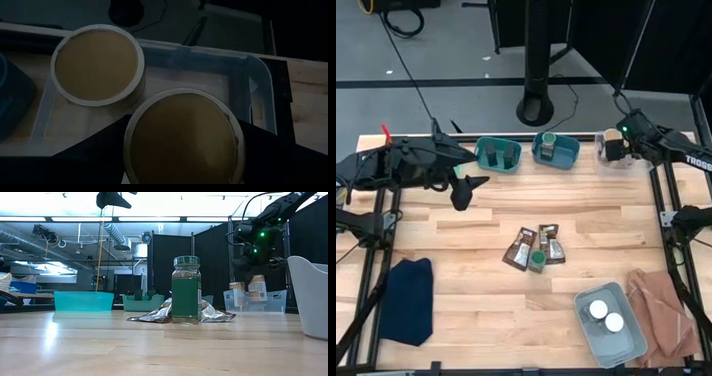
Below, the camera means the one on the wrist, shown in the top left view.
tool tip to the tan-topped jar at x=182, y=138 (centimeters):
2.8
